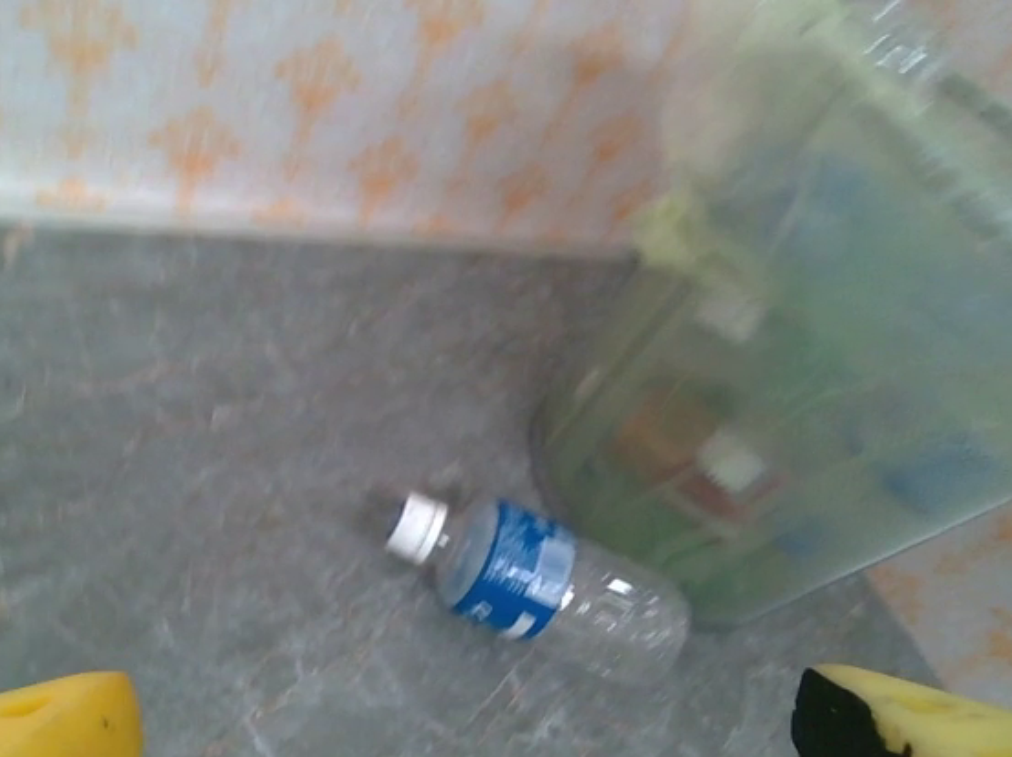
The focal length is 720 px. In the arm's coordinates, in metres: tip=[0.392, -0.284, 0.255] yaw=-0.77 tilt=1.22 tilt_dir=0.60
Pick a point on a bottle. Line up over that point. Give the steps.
Bottle: pixel (544, 586)
Spot straight below the gripper: below the image
Offset right in the image: about 0.137 m
Offset up in the image: about 0.142 m
Image right, in the arm's axes = (cos(yaw), sin(yaw)) = (cos(-0.77), sin(-0.77)) = (0.718, -0.696)
Image up, in the arm's axes = (-sin(yaw), cos(yaw)) = (0.696, 0.718)
Move = offset right * image right + offset up * image up = 0.137 * (0.718, -0.696) + 0.142 * (0.696, 0.718) = (0.197, 0.007) m
Target = tip + move = (0.392, -0.284) + (0.197, 0.007) = (0.589, -0.277) m
Distance to move = sqrt(0.197^2 + 0.007^2) = 0.197 m
Lined up before the move (within 0.02 m)? 0.197 >= 0.02, so no
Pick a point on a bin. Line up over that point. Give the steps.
Bin: pixel (809, 366)
Spot straight below the gripper: below the image
Offset right in the image: about 0.196 m
Offset up in the image: about 0.199 m
Image right, in the arm's axes = (cos(yaw), sin(yaw)) = (cos(-0.77), sin(-0.77)) = (0.718, -0.696)
Image up, in the arm's axes = (-sin(yaw), cos(yaw)) = (0.696, 0.718)
Move = offset right * image right + offset up * image up = 0.196 * (0.718, -0.696) + 0.199 * (0.696, 0.718) = (0.279, 0.006) m
Target = tip + move = (0.392, -0.284) + (0.279, 0.006) = (0.671, -0.278) m
Distance to move = sqrt(0.279^2 + 0.006^2) = 0.279 m
Lined up before the move (within 0.02 m)? 0.279 >= 0.02, so no
